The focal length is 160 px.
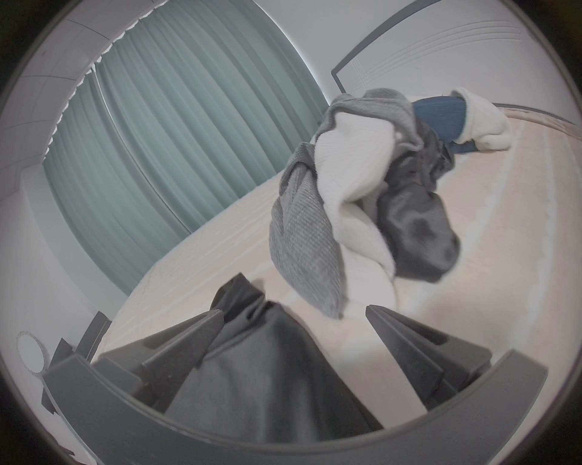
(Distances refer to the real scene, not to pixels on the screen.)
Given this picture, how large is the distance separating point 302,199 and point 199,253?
478 mm

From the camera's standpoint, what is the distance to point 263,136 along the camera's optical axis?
116.5 centimetres

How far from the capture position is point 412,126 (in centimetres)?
8.3

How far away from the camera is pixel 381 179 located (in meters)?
0.086

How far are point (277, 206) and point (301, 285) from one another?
0.326 ft

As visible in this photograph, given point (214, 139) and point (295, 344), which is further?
point (214, 139)

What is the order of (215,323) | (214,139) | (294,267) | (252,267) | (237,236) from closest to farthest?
(215,323) → (294,267) → (252,267) → (237,236) → (214,139)

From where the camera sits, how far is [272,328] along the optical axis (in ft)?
0.388

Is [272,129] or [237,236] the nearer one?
[237,236]

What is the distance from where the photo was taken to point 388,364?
6.8 centimetres

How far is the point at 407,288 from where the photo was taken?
0.098 metres

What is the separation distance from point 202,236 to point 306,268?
0.724 metres

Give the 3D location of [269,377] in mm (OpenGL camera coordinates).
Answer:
(-14, -96, -81)

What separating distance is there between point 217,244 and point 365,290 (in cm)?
43.4

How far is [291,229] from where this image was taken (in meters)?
0.134

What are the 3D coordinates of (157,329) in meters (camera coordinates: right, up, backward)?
(-0.280, -0.203, -0.235)

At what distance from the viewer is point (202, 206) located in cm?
130.4

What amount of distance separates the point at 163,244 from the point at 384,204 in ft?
6.180

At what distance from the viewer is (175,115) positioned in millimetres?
921

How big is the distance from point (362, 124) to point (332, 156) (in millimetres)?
35

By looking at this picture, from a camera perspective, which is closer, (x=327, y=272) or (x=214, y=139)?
(x=327, y=272)

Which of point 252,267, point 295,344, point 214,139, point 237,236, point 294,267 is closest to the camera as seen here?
point 295,344

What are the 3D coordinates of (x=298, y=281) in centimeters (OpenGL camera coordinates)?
(0.7, -4.3, -13.6)
